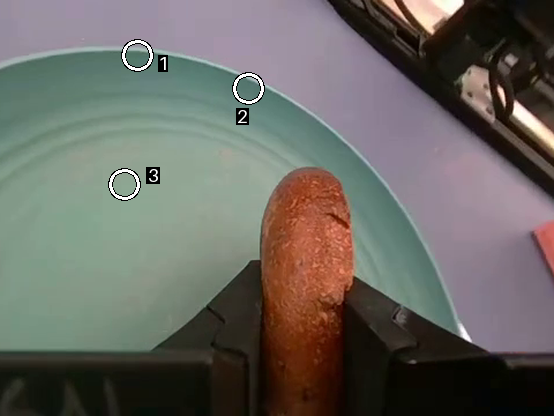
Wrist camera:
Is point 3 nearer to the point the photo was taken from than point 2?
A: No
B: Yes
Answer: B: Yes
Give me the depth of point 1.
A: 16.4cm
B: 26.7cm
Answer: A: 16.4cm
